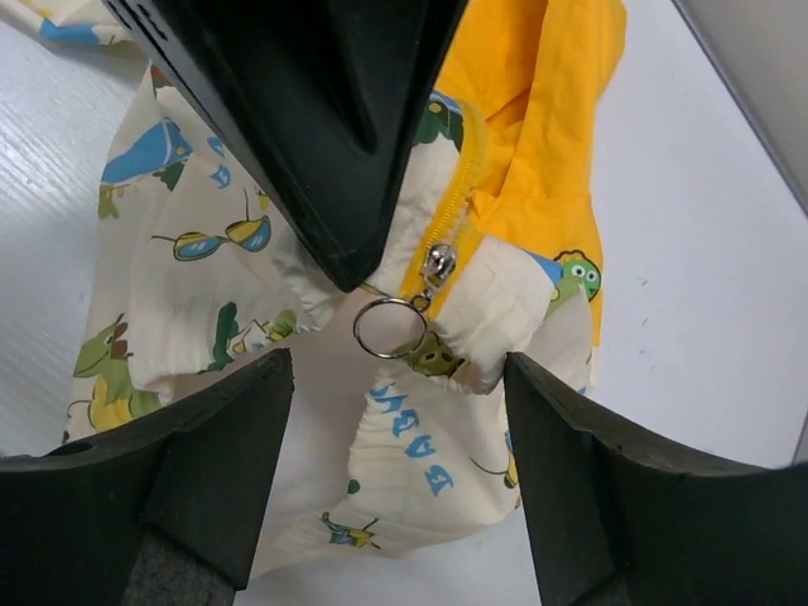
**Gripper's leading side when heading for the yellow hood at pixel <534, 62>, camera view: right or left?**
Right

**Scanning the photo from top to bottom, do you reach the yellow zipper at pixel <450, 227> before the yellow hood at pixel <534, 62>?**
No

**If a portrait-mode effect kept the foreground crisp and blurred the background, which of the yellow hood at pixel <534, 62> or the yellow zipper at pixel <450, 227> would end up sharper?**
The yellow zipper

